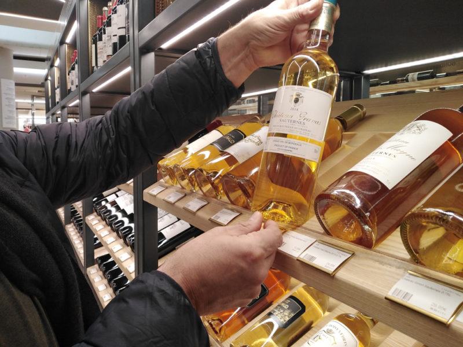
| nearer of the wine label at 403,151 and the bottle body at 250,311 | the wine label |
